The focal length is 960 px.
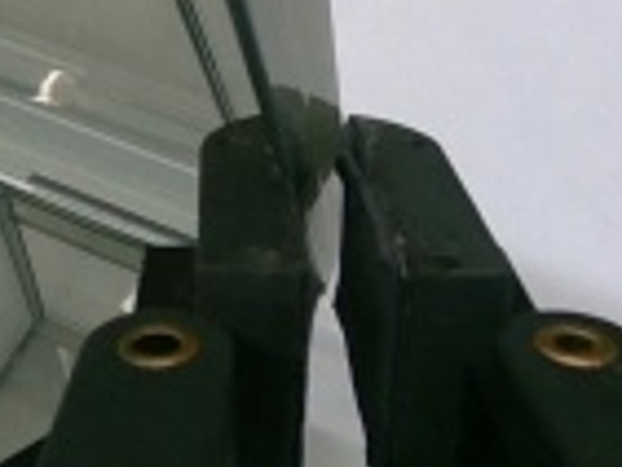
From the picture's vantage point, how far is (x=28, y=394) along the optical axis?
6.48 inches

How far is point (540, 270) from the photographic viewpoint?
0.610 feet

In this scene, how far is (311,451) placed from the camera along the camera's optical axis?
0.541 feet

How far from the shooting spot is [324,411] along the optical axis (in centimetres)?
16.9

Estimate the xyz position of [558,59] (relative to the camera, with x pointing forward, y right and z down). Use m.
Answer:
(0.214, 0.054, -0.039)

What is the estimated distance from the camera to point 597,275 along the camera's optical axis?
0.19m

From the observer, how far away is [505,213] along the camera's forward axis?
0.631 feet

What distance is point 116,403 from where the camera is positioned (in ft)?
0.21

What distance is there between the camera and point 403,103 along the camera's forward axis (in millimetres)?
207

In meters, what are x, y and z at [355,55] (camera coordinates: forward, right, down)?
(0.214, 0.009, -0.040)

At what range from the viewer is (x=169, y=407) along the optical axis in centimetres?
6.4
